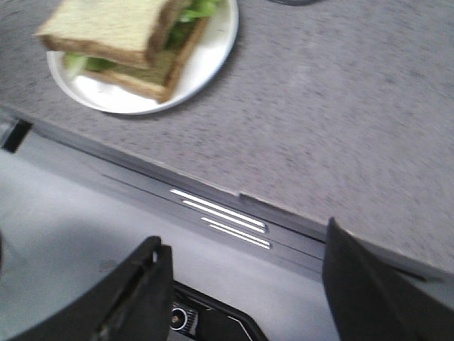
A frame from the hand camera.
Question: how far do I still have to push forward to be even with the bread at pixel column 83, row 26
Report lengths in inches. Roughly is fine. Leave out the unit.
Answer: 9

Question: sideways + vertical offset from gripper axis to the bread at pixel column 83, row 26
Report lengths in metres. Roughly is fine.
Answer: 0.13 left / 0.06 up

